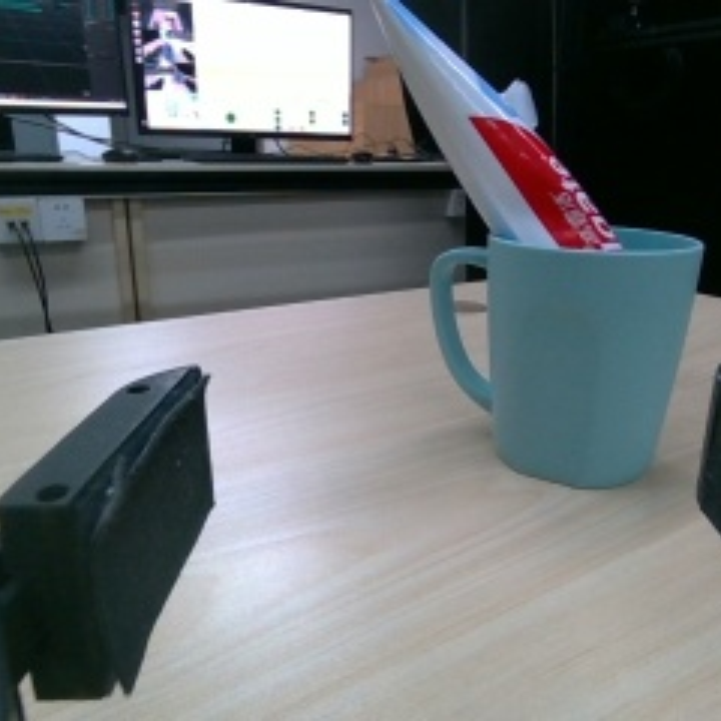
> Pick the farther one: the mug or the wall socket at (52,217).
The wall socket.
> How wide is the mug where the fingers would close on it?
0.103m.
